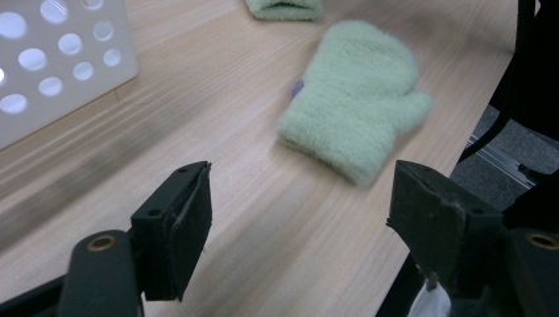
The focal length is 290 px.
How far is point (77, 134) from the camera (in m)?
0.139
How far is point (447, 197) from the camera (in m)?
0.072
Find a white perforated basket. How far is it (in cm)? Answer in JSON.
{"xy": [58, 60], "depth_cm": 11.9}
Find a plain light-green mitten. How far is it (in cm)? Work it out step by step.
Position in the image: (356, 99)
Endpoints: (306, 70), (409, 130)
Size in the image = sqrt((409 - 306)**2 + (130 - 70)**2) = 119 px
Real size ~ 6.9 cm
Depth = focal length * real size / size in the image = 290 * 6.9 / 119 = 16.8 cm
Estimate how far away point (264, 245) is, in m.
0.131
